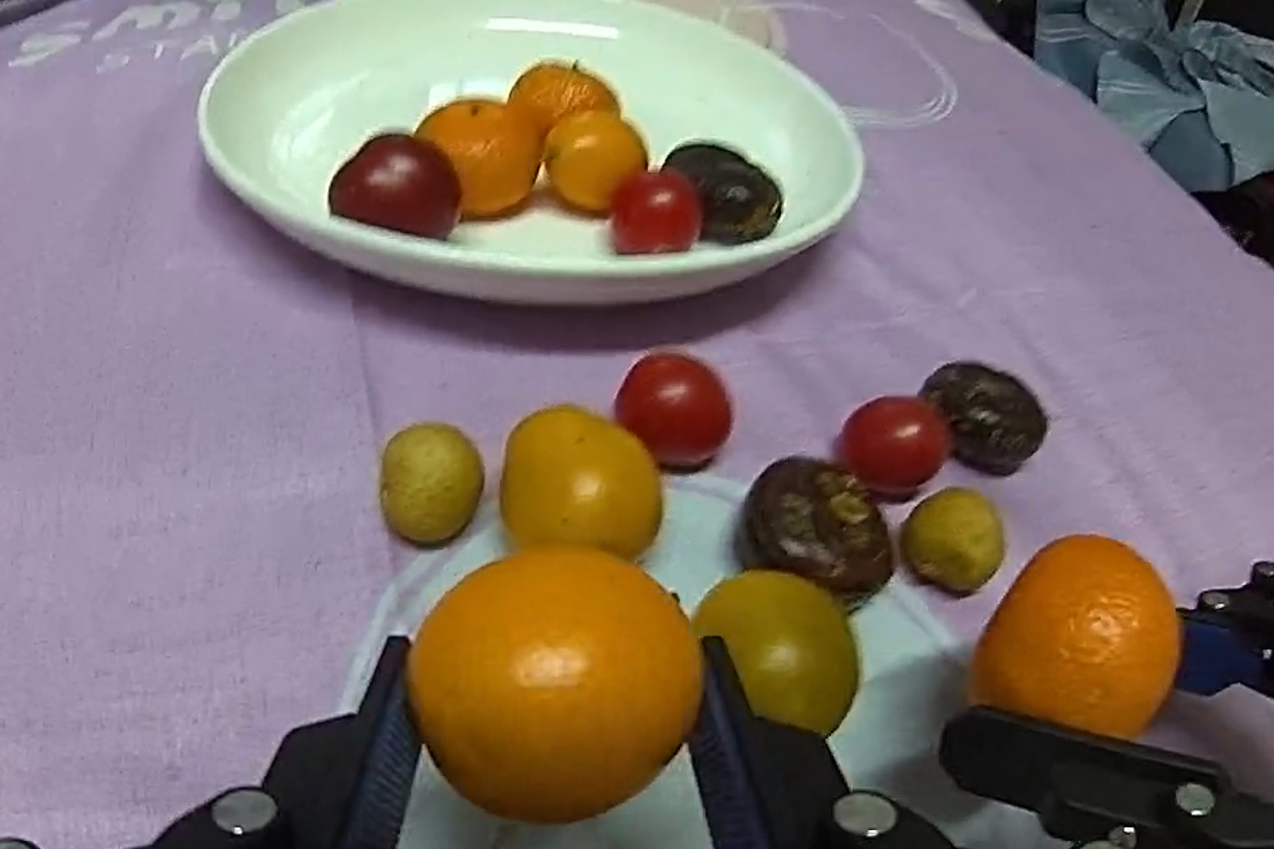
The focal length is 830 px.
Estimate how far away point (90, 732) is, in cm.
15.2
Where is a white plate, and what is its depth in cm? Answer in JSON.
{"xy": [352, 68], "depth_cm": 33.7}
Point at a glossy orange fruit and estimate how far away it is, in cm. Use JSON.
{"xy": [554, 670], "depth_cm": 9.4}
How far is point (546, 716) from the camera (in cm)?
9.3
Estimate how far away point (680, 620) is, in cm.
10.6
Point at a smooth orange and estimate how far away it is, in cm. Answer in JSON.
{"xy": [494, 147], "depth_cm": 25.5}
